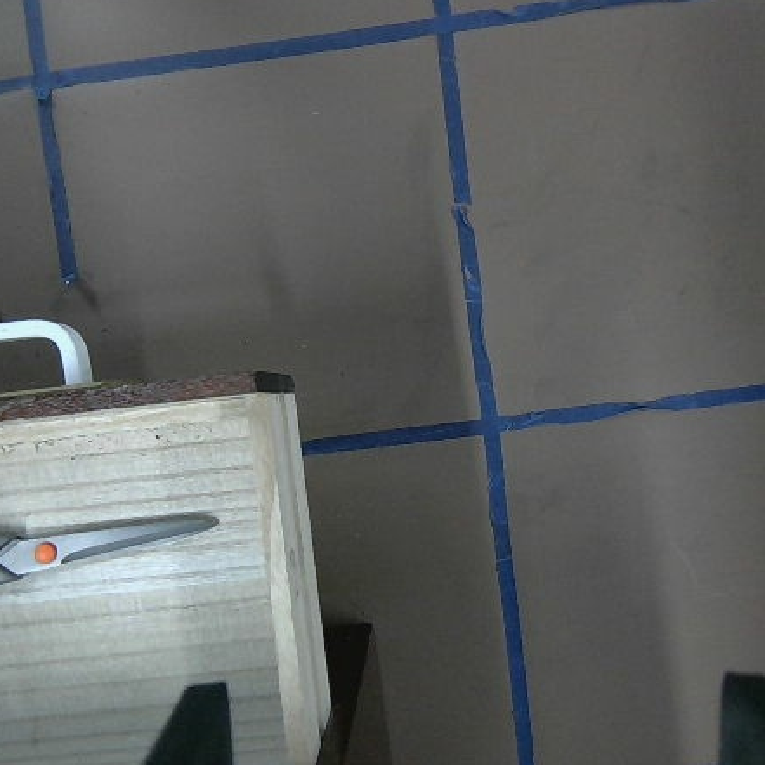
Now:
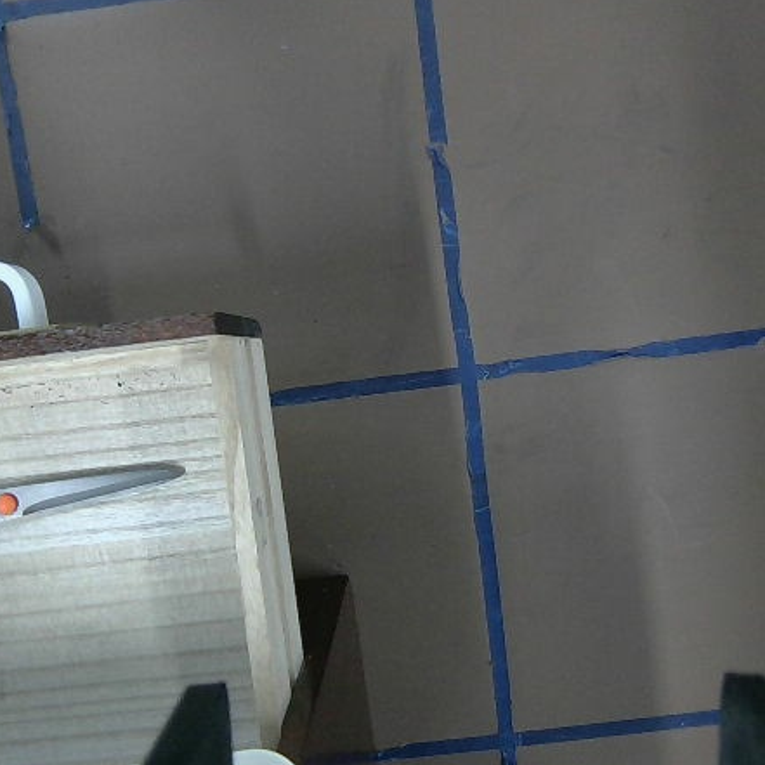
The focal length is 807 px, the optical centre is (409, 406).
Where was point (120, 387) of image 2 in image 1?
[158, 440]
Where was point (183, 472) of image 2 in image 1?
[217, 523]
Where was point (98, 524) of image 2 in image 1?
[133, 573]
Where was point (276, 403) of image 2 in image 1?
[305, 454]
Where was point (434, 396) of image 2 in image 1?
[457, 447]
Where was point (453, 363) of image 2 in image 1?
[476, 415]
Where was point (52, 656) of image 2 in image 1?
[85, 703]
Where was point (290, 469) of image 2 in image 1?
[316, 518]
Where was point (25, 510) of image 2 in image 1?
[63, 559]
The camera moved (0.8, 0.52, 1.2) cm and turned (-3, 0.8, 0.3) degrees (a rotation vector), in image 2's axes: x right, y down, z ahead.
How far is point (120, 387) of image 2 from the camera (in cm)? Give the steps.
Same point in image 1: (158, 440)
Lens distortion: small
With the camera's turn undone = (158, 440) rotated by (3, -0.8, -0.3) degrees = (146, 399)
Disparity in x = 146 − 120 = 26 px
Pixels from centre = 146 − 409 = -263 px
Depth = (focal length × move right − pixels from centre × move ahead) / disparity = (807 × 0.8 − (-263) × 1.2) / 26 = (645.6 − (-315.6)) / 26 = 961.2 / 26 = 37.0 cm
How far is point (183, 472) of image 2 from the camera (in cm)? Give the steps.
Same point in image 1: (217, 523)
Lens distortion: small
With the camera's turn undone = (217, 523) rotated by (3, -0.8, -0.3) degrees = (207, 481)
Disparity in x = 207 − 183 = 24 px
Pixels from centre = 207 − 409 = -202 px
Depth = (focal length × move right − pixels from centre × move ahead) / disparity = (807 × 0.8 − (-202) × 1.2) / 24 = (645.6 − (-242.4)) / 24 = 888 / 24 = 37.0 cm
